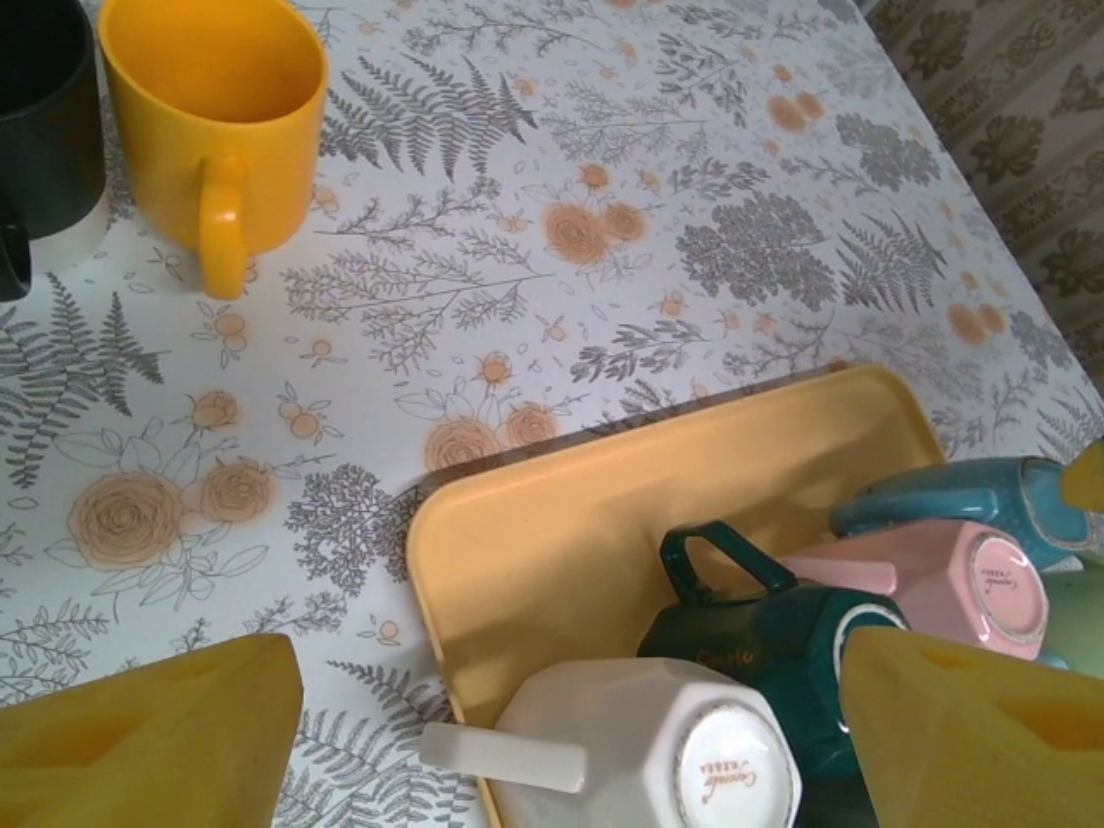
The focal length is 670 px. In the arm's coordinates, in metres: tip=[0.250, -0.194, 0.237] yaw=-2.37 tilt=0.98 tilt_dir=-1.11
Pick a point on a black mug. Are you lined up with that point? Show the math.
Black mug: pixel (38, 121)
Where the gripper would land if it went straight down: (352, 721)
Gap right in the picture: about -0.137 m
Gap up in the picture: about 0.178 m
Picture right, in the arm's axes = (cos(yaw), sin(yaw)) = (cos(-2.37), sin(-2.37)) = (-0.717, -0.697)
Picture up, in the arm's axes = (-sin(yaw), cos(yaw)) = (0.697, -0.717)
Move = gap right * picture right + gap up * picture up = -0.137 * (-0.717, -0.697) + 0.178 * (0.697, -0.717) = (0.222, -0.032) m
Goal = tip + move = (0.250, -0.194) + (0.222, -0.032) = (0.472, -0.226) m
Distance to move = sqrt(0.222^2 + (-0.032)^2) = 0.224 m
Lined up (within 0.02 m)? 0.224 >= 0.02, so no
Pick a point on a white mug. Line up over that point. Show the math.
White mug: pixel (639, 751)
Where the gripper would land if it went straight down: (352, 721)
Gap right in the picture: about 0.073 m
Gap up in the picture: about -0.012 m
Picture right, in the arm's axes = (cos(yaw), sin(yaw)) = (cos(-2.37), sin(-2.37)) = (-0.717, -0.697)
Picture up, in the arm's axes = (-sin(yaw), cos(yaw)) = (0.697, -0.717)
Move = gap right * picture right + gap up * picture up = 0.073 * (-0.717, -0.697) + (-0.012) * (0.697, -0.717) = (-0.061, -0.042) m
Goal = tip + move = (0.250, -0.194) + (-0.061, -0.042) = (0.189, -0.236) m
Distance to move = sqrt((-0.061)^2 + (-0.042)^2) = 0.074 m
Lined up before moving (within 0.02 m)? 0.074 >= 0.02, so no
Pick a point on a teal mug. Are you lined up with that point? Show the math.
Teal mug: pixel (958, 501)
Where the gripper would land if it went straight down: (352, 721)
Gap right in the picture: about 0.285 m
Gap up in the picture: about 0.102 m
Picture right, in the arm's axes = (cos(yaw), sin(yaw)) = (cos(-2.37), sin(-2.37)) = (-0.717, -0.697)
Picture up, in the arm's axes = (-sin(yaw), cos(yaw)) = (0.697, -0.717)
Move = gap right * picture right + gap up * picture up = 0.285 * (-0.717, -0.697) + 0.102 * (0.697, -0.717) = (-0.133, -0.272) m
Goal = tip + move = (0.250, -0.194) + (-0.133, -0.272) = (0.117, -0.466) m
Distance to move = sqrt((-0.133)^2 + (-0.272)^2) = 0.303 m
Lined up (within 0.02 m)? 0.303 >= 0.02, so no
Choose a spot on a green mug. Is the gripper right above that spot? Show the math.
Green mug: pixel (761, 630)
Where the gripper would land if it went straight down: (352, 721)
Gap right in the picture: about 0.142 m
Gap up in the picture: about 0.030 m
Picture right, in the arm's axes = (cos(yaw), sin(yaw)) = (cos(-2.37), sin(-2.37)) = (-0.717, -0.697)
Picture up, in the arm's axes = (-sin(yaw), cos(yaw)) = (0.697, -0.717)
Move = gap right * picture right + gap up * picture up = 0.142 * (-0.717, -0.697) + 0.030 * (0.697, -0.717) = (-0.081, -0.120) m
Goal = tip + move = (0.250, -0.194) + (-0.081, -0.120) = (0.169, -0.314) m
Distance to move = sqrt((-0.081)^2 + (-0.120)^2) = 0.145 m
Lined up (within 0.02 m)? 0.145 >= 0.02, so no
